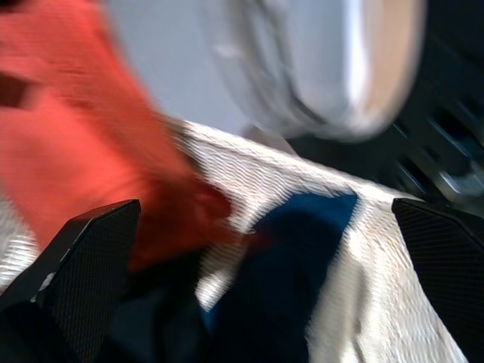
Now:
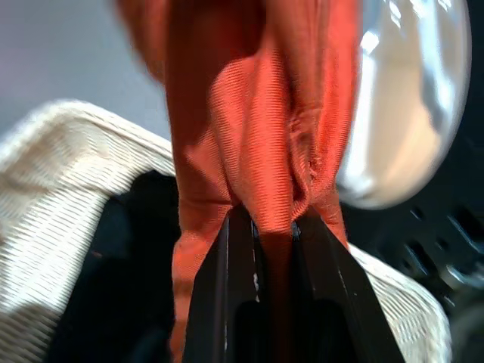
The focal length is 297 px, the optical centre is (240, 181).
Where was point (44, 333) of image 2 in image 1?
hidden
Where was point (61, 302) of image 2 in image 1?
hidden
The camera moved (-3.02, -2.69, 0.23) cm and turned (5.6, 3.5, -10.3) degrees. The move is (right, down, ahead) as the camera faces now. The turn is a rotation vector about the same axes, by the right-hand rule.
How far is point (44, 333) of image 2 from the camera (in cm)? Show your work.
Same point in image 1: hidden, so can't triangulate
Estimated depth: about 26.8 cm
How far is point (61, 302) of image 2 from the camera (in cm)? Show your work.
Same point in image 1: hidden, so can't triangulate
Estimated depth: about 28.4 cm
